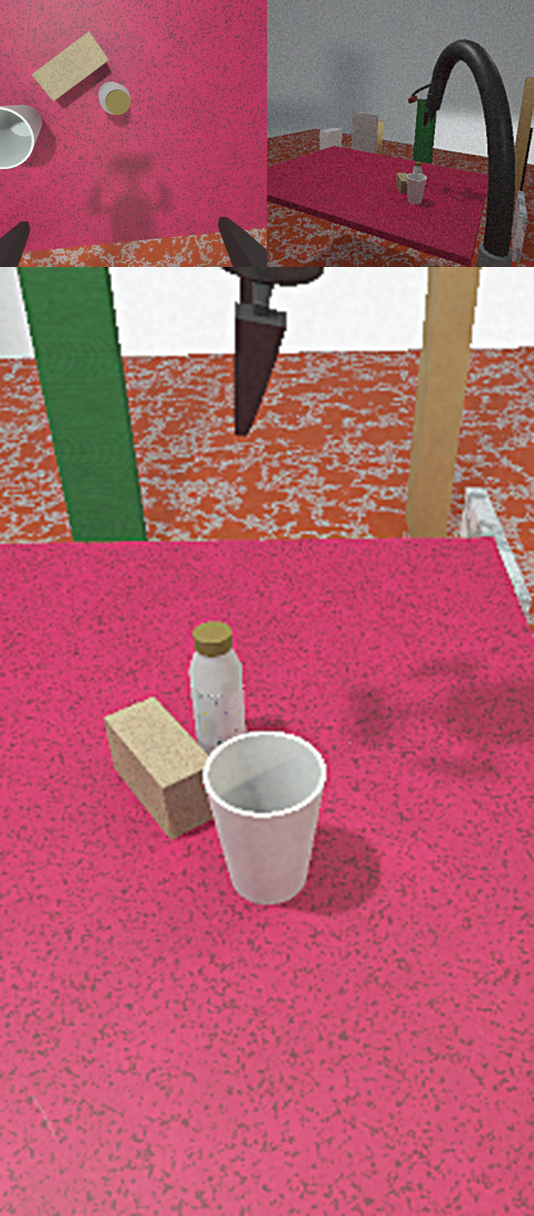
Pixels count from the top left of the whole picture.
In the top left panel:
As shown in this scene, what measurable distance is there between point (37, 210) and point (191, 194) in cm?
30.2

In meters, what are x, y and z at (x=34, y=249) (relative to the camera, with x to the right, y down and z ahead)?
(-0.194, 0.228, 0.433)

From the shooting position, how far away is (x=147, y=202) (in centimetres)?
45.1

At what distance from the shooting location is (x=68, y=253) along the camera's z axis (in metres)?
1.55

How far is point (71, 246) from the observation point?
446 mm

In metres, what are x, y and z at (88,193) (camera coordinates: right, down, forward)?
(-0.085, 0.115, 0.423)

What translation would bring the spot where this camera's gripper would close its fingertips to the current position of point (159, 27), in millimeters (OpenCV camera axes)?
(46, -217, 264)

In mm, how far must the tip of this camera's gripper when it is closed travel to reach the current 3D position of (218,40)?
383

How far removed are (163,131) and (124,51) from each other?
0.518 feet

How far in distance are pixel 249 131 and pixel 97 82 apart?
0.31 m

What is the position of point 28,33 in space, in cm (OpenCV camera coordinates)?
(-16.1, -15.3, 33.7)

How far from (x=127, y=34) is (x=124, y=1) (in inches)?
1.91

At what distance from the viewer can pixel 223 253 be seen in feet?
5.89

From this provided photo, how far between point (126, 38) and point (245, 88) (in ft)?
0.78

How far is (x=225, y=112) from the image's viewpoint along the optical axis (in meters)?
0.43

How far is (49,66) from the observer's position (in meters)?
0.30

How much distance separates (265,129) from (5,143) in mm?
474

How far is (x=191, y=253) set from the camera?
1.74 metres

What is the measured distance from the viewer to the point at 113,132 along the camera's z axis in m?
0.40

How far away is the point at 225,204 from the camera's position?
1.591 ft
